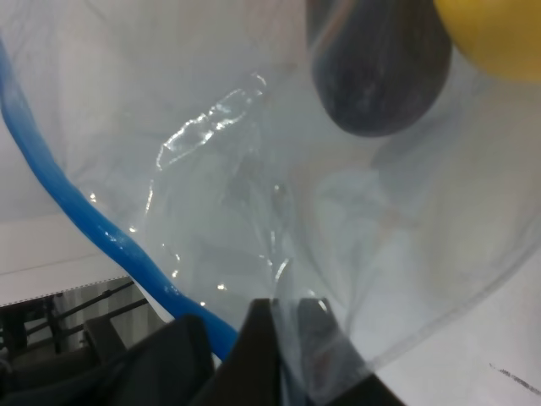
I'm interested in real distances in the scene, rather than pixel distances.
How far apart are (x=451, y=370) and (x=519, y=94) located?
0.448ft

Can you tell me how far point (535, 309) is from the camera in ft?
0.69

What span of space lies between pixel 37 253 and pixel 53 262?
4.9 centimetres

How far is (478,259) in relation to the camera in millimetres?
214

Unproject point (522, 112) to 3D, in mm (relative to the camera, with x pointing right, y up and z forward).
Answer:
(99, 36, 201)

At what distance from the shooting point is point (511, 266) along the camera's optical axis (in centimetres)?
20.6

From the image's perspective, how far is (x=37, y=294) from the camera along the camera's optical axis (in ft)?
4.49

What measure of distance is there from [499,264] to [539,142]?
5.1 centimetres

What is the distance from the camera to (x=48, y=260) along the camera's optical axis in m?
1.36

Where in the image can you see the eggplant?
(380, 76)

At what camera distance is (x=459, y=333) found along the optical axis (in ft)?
0.80

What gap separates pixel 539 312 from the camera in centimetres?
20.9

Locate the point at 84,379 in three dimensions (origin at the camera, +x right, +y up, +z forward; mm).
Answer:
(-37, -35, 103)

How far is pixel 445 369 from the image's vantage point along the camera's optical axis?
254 mm
